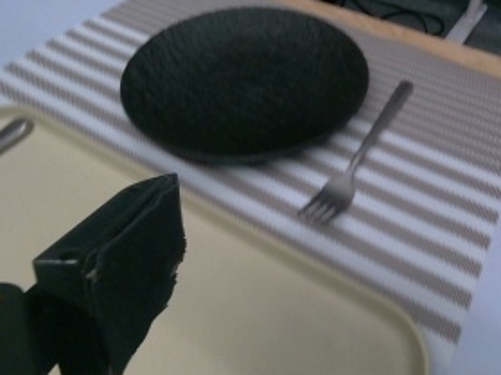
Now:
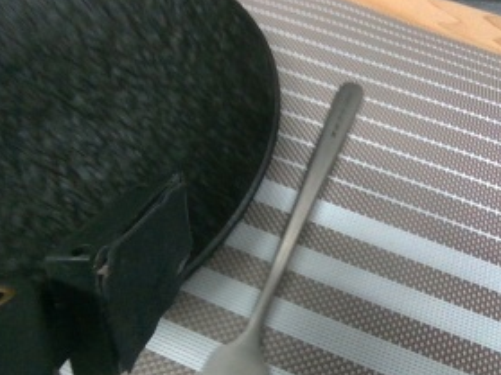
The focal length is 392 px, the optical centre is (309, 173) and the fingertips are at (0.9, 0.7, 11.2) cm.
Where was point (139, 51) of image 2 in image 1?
[293, 57]
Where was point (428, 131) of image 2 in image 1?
[448, 109]
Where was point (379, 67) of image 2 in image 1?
[423, 77]
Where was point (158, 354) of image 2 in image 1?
[298, 177]
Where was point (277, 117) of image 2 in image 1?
[365, 91]
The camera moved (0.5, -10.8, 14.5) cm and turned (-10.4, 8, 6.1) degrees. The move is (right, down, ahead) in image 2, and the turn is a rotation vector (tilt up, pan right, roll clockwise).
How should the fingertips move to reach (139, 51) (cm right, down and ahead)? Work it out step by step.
Same point in image 1: (293, 57)
Lens distortion: small
Without the rotation = (293, 57) rotated by (10.4, -8, -6.1) degrees = (217, -23)
Shift in x = 217 - 139 = 78 px
Pixels from centre = 217 - 309 = -92 px
Depth = (focal length · move right - pixels from centre · move ahead) / shift = (392 · 0.5 - (-92) · 14.5) / 78 = (196 - (-1334)) / 78 = 1530 / 78 = 19.6 cm
Right of the camera = (x - centre x) · depth / focal length = (139 - 309) · 19.6 / 392 = -8.5 cm
Down from the camera = (y - centre y) · depth / focal length = (51 - 173) · 19.6 / 392 = -6.1 cm
Offset = (right, down, depth) - fingertips = (-8.5, -6.1, 19.6) - (0.9, 0.7, 11.2) = (-9.4, -6.8, 8.4) cm
Is that point where the fingertips would close? no
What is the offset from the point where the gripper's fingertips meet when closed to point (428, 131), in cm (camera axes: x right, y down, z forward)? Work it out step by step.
Same point in image 1: (448, 109)
Lens distortion: small
Without the rotation = (448, 109) rotated by (10.4, -8, -6.1) degrees = (383, 25)
Shift in y = 25 - 131 = -106 px
Pixels from centre = 25 - 173 = -148 px
Depth = (focal length · move down - pixels from centre · move ahead) / shift = (392 · (-10.8) - (-148) · 14.5) / (-106) = (-4233.6 - (-2146)) / (-106) = -2087.6 / (-106) = 19.7 cm
Right of the camera = (x - centre x) · depth / focal length = (428 - 309) · 19.7 / 392 = 6.0 cm
Down from the camera = (y - centre y) · depth / focal length = (131 - 173) · 19.7 / 392 = -2.1 cm
Offset = (right, down, depth) - fingertips = (6.0, -2.1, 19.7) - (0.9, 0.7, 11.2) = (5.1, -2.8, 8.5) cm
Is that point where the fingertips would close? no
